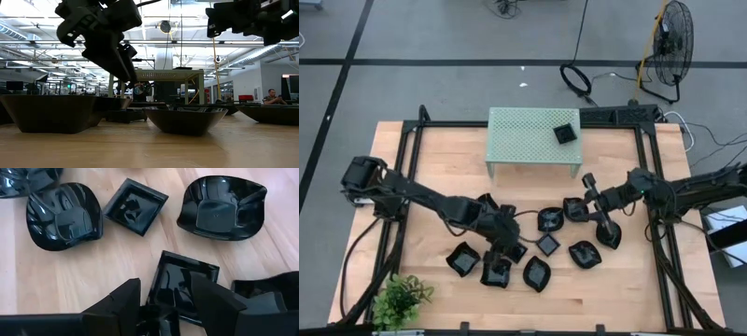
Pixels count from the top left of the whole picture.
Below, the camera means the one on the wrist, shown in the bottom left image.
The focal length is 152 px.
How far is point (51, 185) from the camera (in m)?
0.20
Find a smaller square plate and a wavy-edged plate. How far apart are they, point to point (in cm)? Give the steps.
Smaller square plate: pixel (135, 206), depth ≈ 18.7 cm
Wavy-edged plate: pixel (222, 207), depth ≈ 16.1 cm
Difference across the image ≈ 9.6 cm
Depth difference = 18.7 - 16.1 = 2.6 cm
Straight-line distance = sqrt(difference across the image^2 + depth difference^2) = sqrt(9.6^2 + 2.6^2) = 9.9 cm
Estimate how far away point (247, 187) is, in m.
0.16
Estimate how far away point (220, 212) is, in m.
0.16
